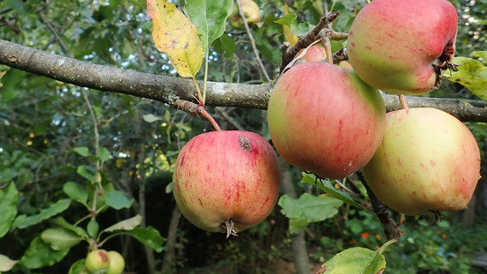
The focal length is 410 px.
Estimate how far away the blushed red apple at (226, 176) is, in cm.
24.5
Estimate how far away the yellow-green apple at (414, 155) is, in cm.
23.3
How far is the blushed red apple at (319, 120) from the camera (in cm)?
21.3
